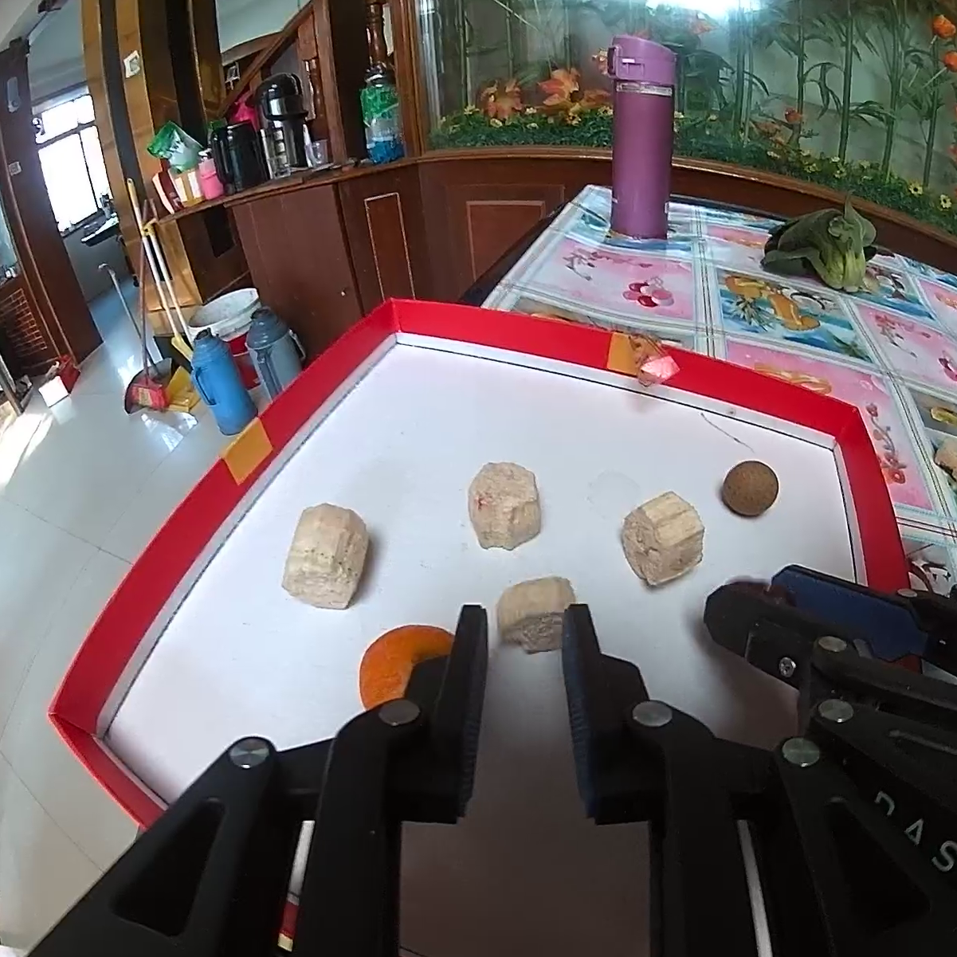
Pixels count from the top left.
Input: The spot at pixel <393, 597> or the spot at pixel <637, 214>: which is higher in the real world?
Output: The spot at pixel <637, 214>.
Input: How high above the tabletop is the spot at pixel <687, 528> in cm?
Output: Roughly 2.5 centimetres.
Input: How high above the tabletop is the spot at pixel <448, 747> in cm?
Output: Roughly 5.8 centimetres.
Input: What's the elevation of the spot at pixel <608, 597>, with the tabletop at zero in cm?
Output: Roughly 0.0 centimetres.
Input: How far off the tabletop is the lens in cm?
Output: Roughly 14.0 centimetres.
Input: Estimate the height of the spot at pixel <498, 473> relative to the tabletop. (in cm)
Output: Roughly 2.0 centimetres.
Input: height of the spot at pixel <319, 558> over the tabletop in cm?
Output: Roughly 2.4 centimetres.
